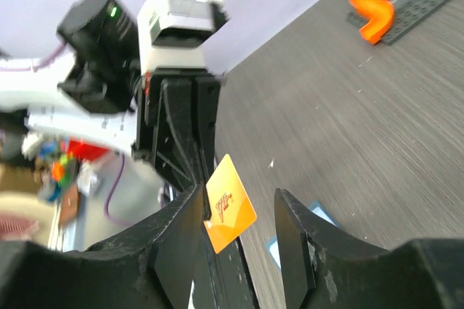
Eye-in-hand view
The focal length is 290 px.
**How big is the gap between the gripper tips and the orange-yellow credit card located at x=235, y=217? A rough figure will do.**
About 7 centimetres

